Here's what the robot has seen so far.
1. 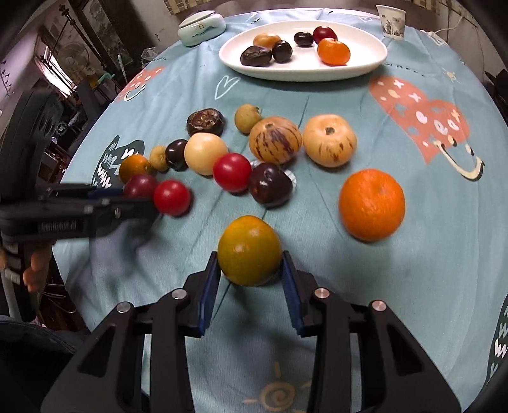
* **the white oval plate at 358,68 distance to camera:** 14.2 cm.
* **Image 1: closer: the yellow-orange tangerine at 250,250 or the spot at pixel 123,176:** The yellow-orange tangerine at 250,250.
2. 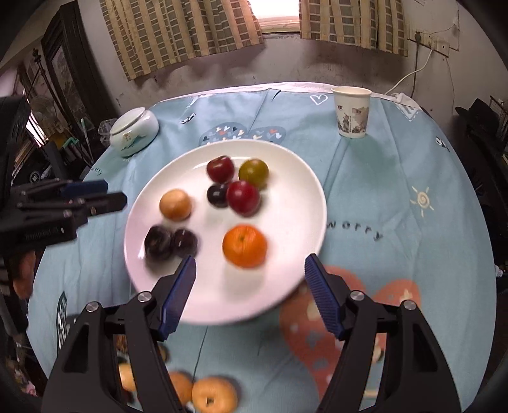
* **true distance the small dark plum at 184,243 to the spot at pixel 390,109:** 48.0 cm.
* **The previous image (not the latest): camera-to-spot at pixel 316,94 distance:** 17.8 cm.
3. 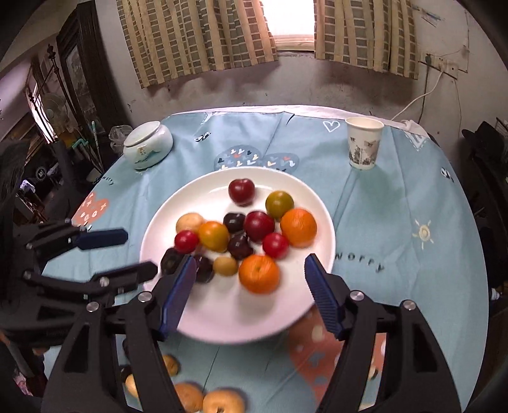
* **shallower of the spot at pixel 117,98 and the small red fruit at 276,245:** The small red fruit at 276,245.
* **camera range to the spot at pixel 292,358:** 15.6 cm.
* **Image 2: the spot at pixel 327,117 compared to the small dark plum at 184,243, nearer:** The small dark plum at 184,243.
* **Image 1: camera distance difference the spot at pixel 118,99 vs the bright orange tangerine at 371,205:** 26.2 cm.
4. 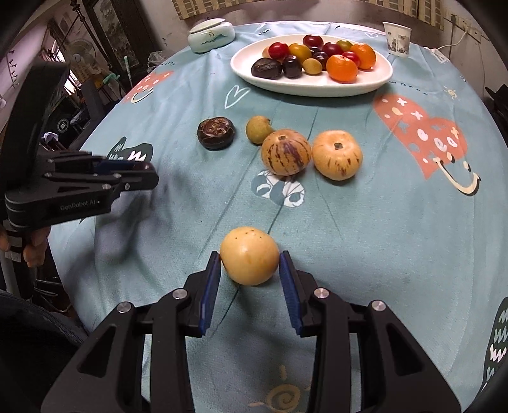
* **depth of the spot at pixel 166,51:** 84.1 cm.
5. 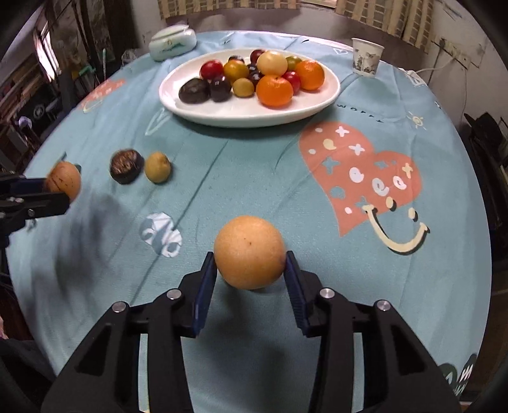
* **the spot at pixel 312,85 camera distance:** 22.1 cm.
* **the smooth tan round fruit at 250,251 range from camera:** 10.0 cm.
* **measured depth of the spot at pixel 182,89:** 21.4 cm.
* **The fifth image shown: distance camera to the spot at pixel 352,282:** 12.6 cm.
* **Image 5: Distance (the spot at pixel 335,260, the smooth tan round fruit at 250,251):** 7.7 cm.
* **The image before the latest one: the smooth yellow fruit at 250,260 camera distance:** 10.6 cm.
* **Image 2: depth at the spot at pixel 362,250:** 18.3 cm.
